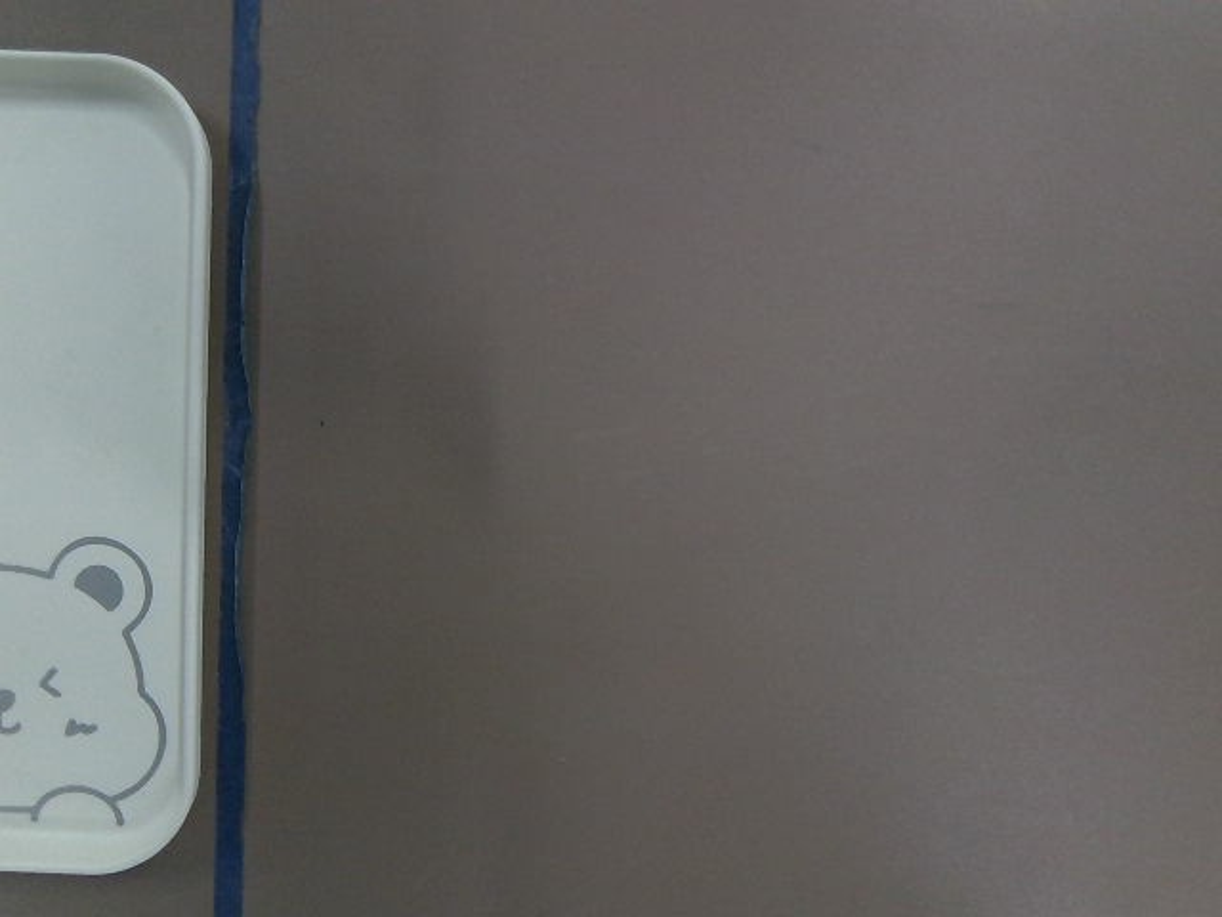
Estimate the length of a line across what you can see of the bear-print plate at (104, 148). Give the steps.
Physical size ≈ 27.0 cm
Edges: (105, 56), (105, 872)
Size in the image = 872 - 56 = 816 px
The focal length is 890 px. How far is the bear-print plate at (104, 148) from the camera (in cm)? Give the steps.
Distance from the camera = focal length * physical size / size in the image = 890 * 27.0 / 816 = 29.4 cm
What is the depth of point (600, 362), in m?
0.304
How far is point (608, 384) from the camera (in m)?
0.305
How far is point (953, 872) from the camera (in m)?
0.318
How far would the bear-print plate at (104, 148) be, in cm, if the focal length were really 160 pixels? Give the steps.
Distance from the camera = focal length * physical size / size in the image = 160 * 27.0 / 816 = 5.3 cm
